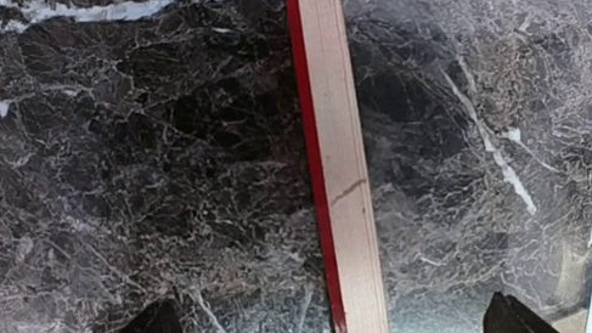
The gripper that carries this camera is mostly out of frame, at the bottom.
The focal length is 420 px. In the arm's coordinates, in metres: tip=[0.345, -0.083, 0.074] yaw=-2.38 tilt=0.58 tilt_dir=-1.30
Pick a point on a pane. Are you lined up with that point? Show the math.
Pane: at (535, 32)
Spot straight below the gripper: (285, 261)
Gap right in the image ≈ 0.127 m
Gap up in the image ≈ 0.099 m
Image right, in the arm's axes = (cos(yaw), sin(yaw)) = (cos(-2.38), sin(-2.38)) = (-0.724, -0.690)
Image up, in the arm's axes = (-sin(yaw), cos(yaw)) = (0.690, -0.724)
Move = gap right × image right + gap up × image up = 0.127 × (-0.724, -0.690) + 0.099 × (0.690, -0.724) = (-0.024, -0.159) m
Goal = tip + move = (0.345, -0.083) + (-0.024, -0.159) = (0.321, -0.242) m
Length of the move = √((-0.024)² + (-0.159)²) = 0.161 m
Lined up (within 0.02 m)? 0.161 ≥ 0.02, so no
